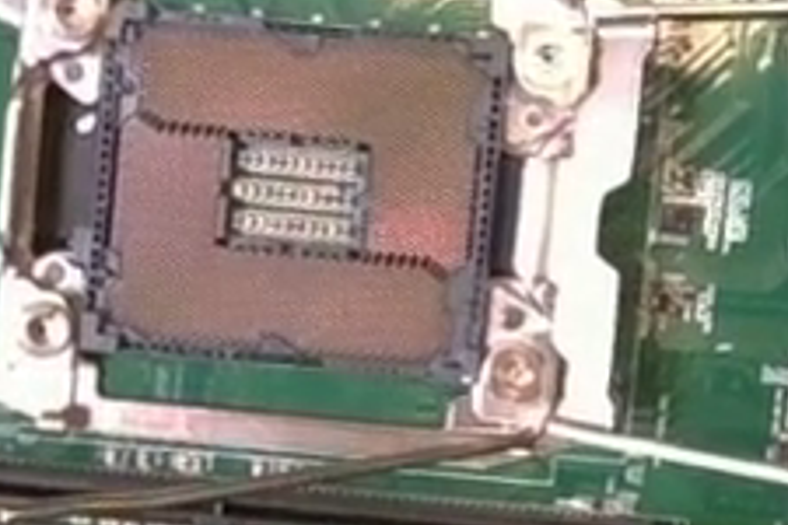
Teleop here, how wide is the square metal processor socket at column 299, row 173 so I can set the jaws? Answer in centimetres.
Close to 5.9 centimetres.

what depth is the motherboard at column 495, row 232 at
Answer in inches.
The camera is 8.2 inches from the motherboard at column 495, row 232.

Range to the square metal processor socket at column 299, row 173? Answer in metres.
Approximately 0.207 metres.

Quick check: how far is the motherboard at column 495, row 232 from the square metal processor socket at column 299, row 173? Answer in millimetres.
Estimated: 31 millimetres.

